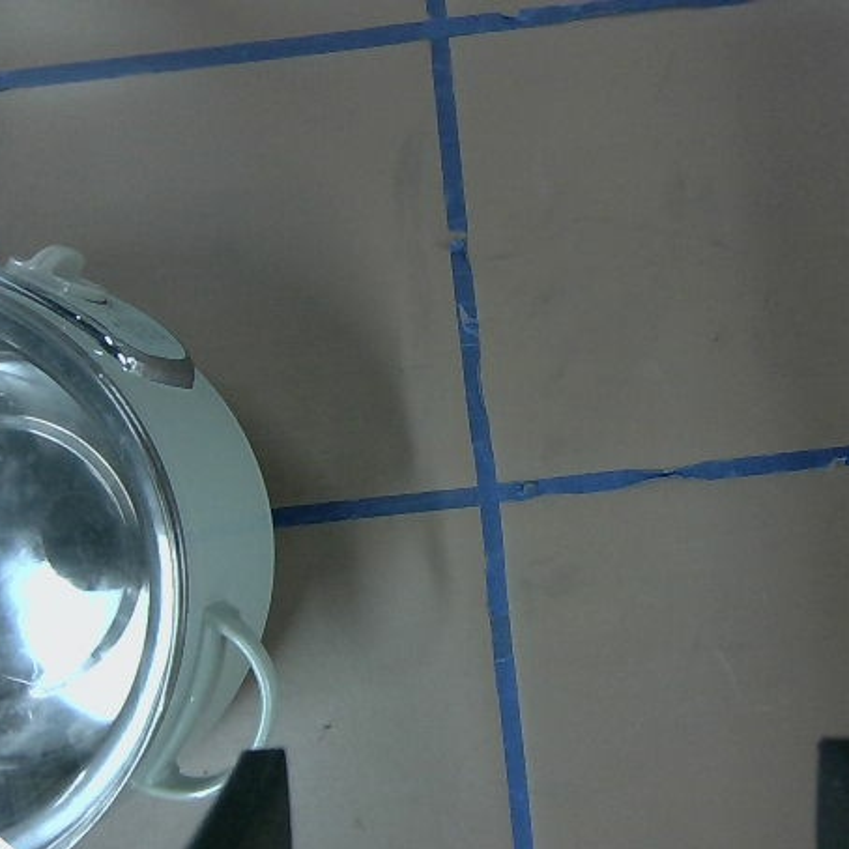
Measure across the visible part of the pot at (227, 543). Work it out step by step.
Actual span: about 22.7 cm
Opposite edges: (78, 255), (78, 842)
Span in the image = 842 - 255 = 587 px
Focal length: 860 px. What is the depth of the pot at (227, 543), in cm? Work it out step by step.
Depth = focal length * actual span / span in the image = 860 * 22.7 / 587 = 33.3 cm
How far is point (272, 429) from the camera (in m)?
0.436
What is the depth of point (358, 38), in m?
0.436
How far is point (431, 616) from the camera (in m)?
0.434
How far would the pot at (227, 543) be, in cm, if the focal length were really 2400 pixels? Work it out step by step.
Depth = focal length * actual span / span in the image = 2400 * 22.7 / 587 = 92.8 cm
